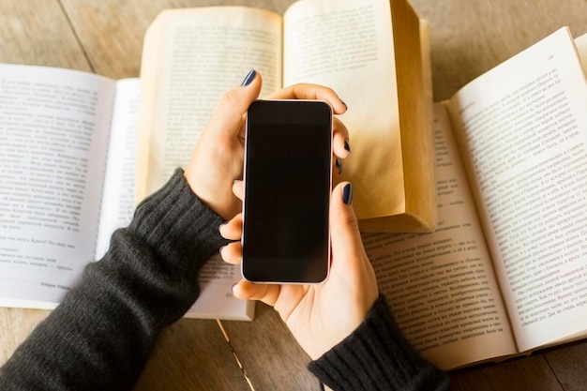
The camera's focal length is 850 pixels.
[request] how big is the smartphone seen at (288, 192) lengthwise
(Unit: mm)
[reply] The span of the smartphone seen at (288, 192) along its longest direction is 123 mm.
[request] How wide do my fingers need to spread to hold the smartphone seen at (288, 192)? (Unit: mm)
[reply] To fit around the smartphone seen at (288, 192), the fingers should spread 57 mm.
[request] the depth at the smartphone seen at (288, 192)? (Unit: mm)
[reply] Seen from the camera, the smartphone seen at (288, 192) lies at a depth of 573 mm.
